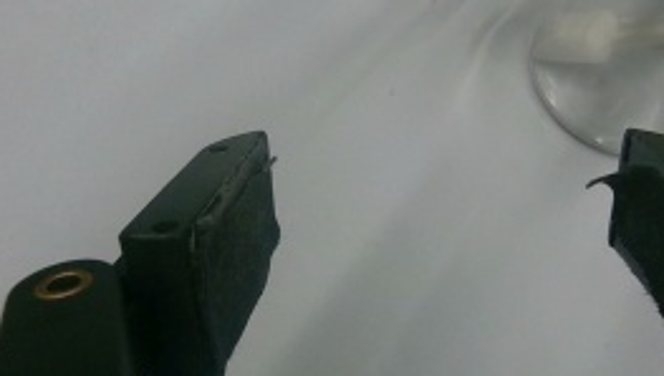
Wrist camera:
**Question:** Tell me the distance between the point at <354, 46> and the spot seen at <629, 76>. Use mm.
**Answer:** 106

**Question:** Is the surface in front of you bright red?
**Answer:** No, the surface is whitish grey.

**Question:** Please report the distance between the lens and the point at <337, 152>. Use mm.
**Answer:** 202

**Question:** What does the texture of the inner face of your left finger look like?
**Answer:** It looks rough and worn, with a ragged edge.

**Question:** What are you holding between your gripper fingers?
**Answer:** Nothing, the gripper is empty.

